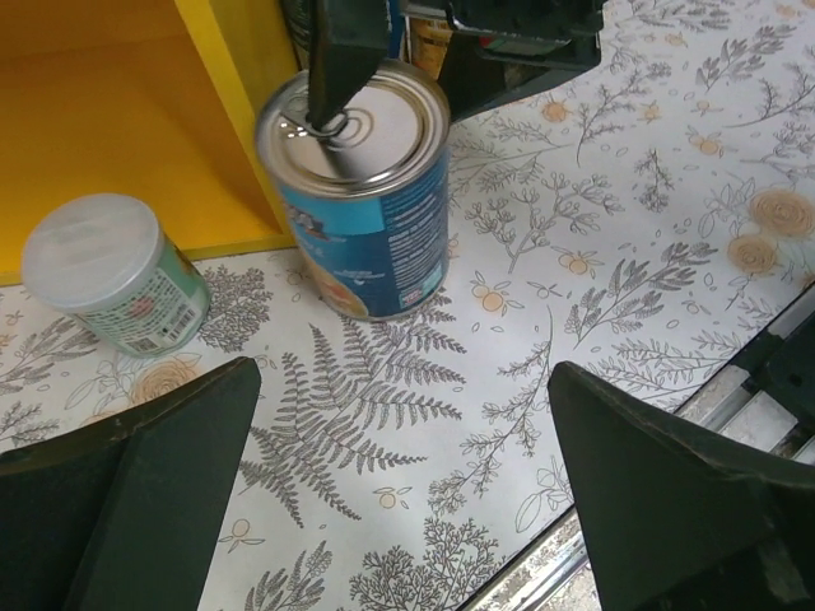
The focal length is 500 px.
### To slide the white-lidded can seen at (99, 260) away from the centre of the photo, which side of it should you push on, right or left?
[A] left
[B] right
[B]

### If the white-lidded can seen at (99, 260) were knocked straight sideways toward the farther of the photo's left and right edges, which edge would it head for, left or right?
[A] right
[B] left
[A]

